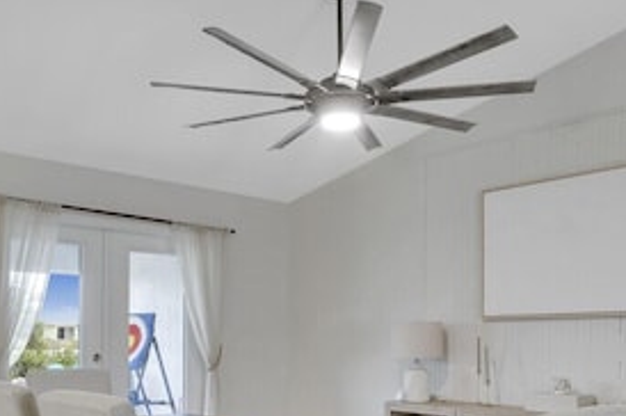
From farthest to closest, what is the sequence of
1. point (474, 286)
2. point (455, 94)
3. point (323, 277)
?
point (323, 277), point (474, 286), point (455, 94)

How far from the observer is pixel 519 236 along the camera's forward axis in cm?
484

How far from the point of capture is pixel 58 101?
4307 millimetres

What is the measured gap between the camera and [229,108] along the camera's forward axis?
4725mm

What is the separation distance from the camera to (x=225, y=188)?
19.5 ft

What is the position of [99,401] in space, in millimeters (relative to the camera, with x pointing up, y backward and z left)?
(-513, -1781, 570)

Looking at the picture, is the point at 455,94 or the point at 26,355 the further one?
the point at 26,355

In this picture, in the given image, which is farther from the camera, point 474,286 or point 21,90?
point 474,286

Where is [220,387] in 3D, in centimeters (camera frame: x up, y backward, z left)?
(-149, -564, 78)

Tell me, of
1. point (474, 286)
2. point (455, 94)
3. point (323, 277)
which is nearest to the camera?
point (455, 94)

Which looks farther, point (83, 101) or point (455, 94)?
point (83, 101)

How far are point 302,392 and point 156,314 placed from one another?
1524 millimetres

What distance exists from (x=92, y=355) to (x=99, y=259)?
0.71 m

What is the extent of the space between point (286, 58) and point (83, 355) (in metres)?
2.54

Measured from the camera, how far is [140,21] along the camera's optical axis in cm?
376

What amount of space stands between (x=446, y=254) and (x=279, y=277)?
167cm

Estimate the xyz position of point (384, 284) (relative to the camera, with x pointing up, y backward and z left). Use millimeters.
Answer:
(-628, -5625, -555)

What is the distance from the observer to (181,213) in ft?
18.5

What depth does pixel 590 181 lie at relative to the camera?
458cm

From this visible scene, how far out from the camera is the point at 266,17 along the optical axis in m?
3.88

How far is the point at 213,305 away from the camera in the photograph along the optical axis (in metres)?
5.64

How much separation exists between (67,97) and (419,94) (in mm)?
2420

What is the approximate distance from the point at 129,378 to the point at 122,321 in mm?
450
